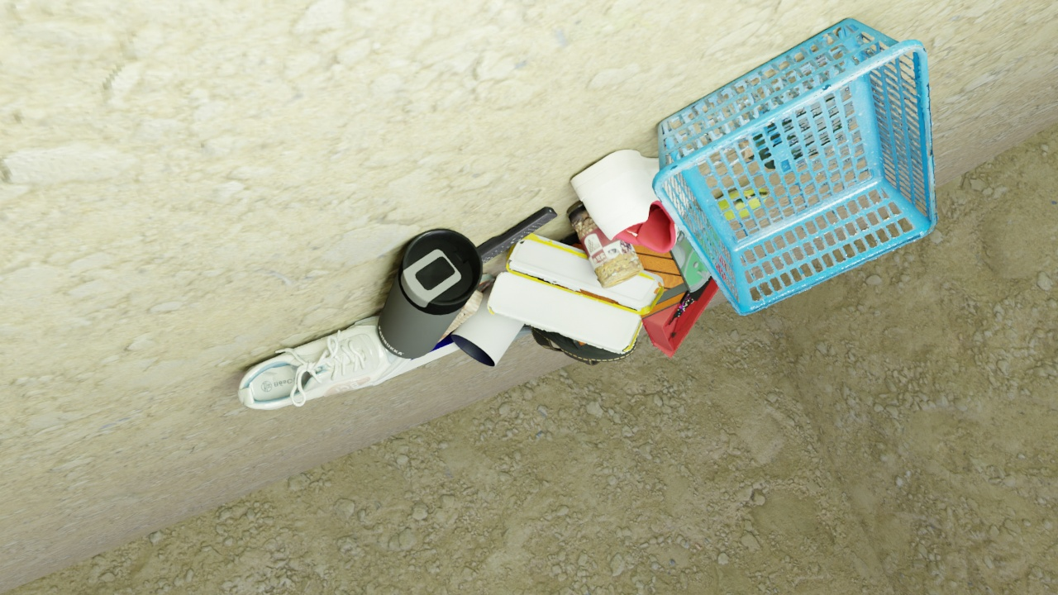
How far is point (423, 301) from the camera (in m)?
0.835
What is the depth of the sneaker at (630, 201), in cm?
87.4
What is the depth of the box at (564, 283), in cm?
98.2
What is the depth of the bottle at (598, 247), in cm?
92.1
